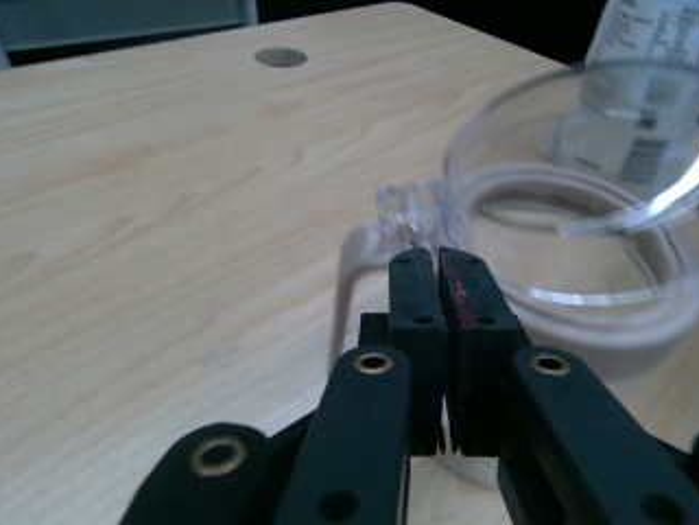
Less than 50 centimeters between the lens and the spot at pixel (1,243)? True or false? True.
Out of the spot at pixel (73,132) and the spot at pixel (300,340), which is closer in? The spot at pixel (300,340) is closer.
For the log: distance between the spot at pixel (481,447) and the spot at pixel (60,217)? Somewhere around 27.2 centimeters.
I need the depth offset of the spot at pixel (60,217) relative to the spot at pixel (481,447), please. About 19.6 centimeters further away.
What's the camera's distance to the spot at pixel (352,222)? That's 28.3 centimeters.
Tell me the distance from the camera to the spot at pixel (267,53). The depth is 45.9 centimeters.
